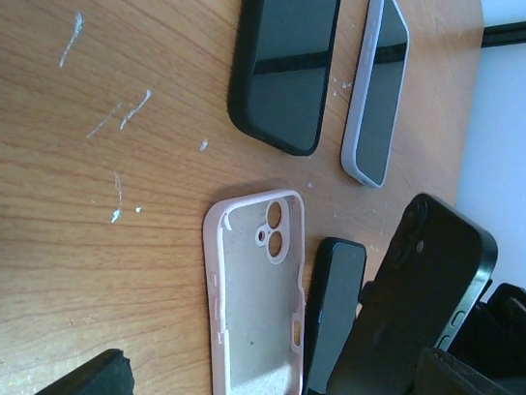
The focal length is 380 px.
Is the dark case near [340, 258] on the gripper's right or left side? right
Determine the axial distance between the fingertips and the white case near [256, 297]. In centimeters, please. approximately 11.3 centimeters
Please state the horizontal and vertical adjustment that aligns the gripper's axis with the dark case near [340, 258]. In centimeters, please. 5.2 centimeters to the right and 6.7 centimeters down
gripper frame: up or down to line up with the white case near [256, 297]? down
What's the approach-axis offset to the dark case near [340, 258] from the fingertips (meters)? approximately 0.182 meters
